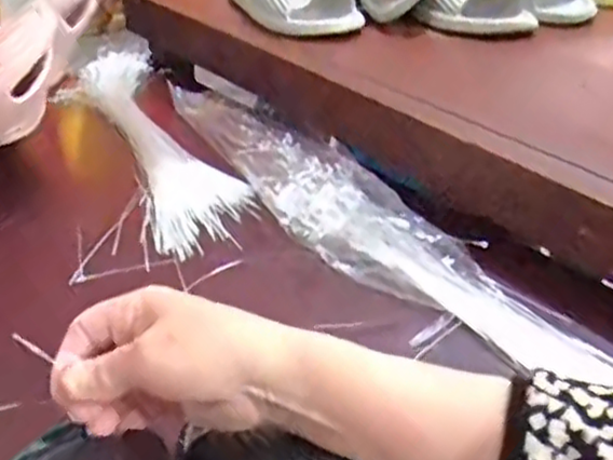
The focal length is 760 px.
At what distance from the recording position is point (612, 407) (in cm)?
32.0

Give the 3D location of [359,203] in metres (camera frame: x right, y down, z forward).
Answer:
(0.048, -0.024, 0.677)

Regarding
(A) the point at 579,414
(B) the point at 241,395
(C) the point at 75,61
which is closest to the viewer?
(A) the point at 579,414

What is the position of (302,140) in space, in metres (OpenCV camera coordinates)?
(-0.004, -0.093, 0.790)

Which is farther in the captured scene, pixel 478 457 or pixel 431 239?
pixel 431 239

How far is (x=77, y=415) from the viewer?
0.378 meters

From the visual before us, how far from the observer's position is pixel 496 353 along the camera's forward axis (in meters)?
0.532

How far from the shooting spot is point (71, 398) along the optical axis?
0.375 meters

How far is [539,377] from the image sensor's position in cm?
33.9

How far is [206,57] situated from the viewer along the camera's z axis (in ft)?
3.279

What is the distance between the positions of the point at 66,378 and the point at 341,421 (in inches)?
5.45

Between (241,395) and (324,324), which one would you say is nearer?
(241,395)

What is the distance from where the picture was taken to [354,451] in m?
0.358

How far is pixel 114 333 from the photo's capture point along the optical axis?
387 mm

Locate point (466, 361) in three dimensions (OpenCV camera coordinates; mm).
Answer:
(113, 93, 538)

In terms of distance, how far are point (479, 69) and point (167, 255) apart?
0.456m

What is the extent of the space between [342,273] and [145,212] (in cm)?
21.0

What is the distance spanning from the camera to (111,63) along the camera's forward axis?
3.351 ft

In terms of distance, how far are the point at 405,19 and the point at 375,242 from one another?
0.433 meters

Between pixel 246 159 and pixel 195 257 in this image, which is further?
pixel 246 159

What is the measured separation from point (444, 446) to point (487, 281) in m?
0.278

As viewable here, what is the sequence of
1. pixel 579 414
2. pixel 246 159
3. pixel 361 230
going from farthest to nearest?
pixel 246 159 > pixel 361 230 > pixel 579 414

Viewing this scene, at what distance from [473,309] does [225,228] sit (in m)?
0.236
